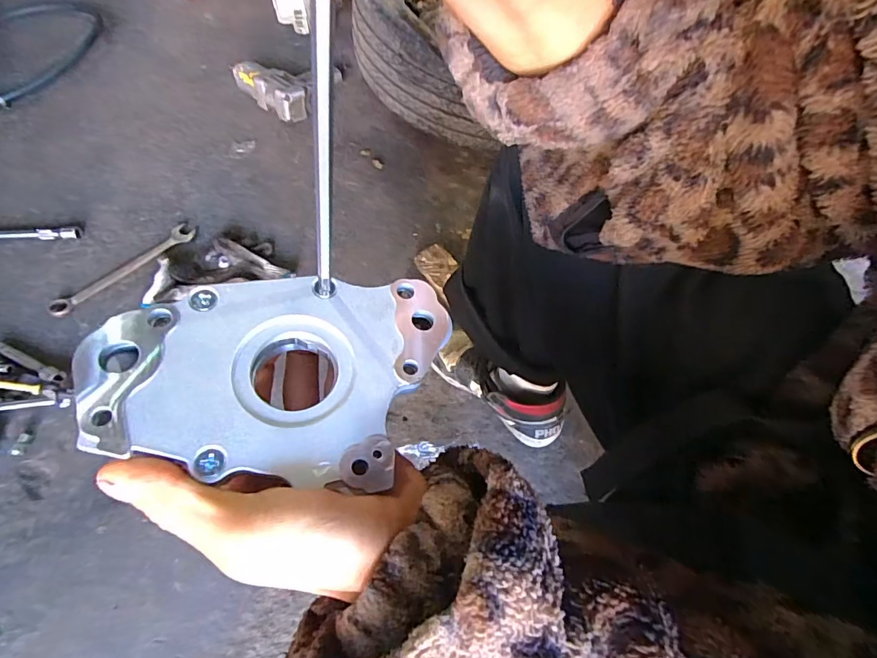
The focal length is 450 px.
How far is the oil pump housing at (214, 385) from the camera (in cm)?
20.1
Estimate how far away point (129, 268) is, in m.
0.748
